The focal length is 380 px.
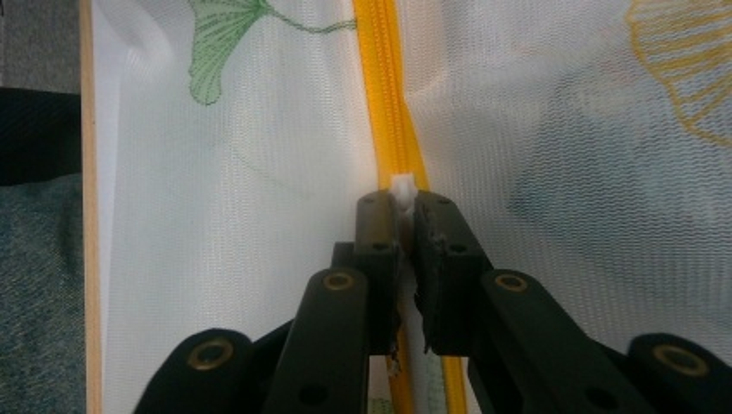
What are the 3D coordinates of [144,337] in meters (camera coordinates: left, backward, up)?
(0.073, -0.123, -0.043)

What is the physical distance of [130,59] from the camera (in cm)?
11.6

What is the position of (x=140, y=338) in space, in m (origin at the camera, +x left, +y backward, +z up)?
(0.075, -0.124, -0.044)

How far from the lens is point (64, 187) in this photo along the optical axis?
0.228m

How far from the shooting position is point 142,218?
117 mm

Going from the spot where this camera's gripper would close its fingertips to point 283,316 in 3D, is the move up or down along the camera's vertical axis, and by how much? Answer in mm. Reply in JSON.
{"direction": "down", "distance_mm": 27}

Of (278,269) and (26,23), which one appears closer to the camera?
(278,269)

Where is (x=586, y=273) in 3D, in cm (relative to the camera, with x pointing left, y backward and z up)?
(-5.4, -9.2, -1.6)

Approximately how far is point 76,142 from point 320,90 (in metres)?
0.268

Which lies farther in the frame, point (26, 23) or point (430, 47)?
point (26, 23)

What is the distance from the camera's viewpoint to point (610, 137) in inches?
3.88

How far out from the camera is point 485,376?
2.59 inches

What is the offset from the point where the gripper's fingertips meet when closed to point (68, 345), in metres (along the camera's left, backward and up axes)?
(0.156, -0.072, -0.062)

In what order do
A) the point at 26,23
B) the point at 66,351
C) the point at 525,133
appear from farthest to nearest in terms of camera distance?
the point at 26,23 > the point at 66,351 > the point at 525,133

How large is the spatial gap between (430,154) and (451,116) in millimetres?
11

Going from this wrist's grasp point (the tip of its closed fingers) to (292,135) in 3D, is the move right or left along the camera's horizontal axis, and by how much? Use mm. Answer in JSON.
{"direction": "left", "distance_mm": 29}

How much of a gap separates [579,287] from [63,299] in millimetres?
231

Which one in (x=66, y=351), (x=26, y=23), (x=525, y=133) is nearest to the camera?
(x=525, y=133)

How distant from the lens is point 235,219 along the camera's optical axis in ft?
0.350

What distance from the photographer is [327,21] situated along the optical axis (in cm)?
10.0

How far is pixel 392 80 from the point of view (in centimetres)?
9.8

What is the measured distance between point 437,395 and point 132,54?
133 millimetres

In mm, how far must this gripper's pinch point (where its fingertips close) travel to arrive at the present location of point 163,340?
82

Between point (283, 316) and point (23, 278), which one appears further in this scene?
point (23, 278)

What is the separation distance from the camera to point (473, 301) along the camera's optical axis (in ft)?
0.232

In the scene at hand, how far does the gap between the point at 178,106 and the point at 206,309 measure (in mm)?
61

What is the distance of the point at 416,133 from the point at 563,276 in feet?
0.171
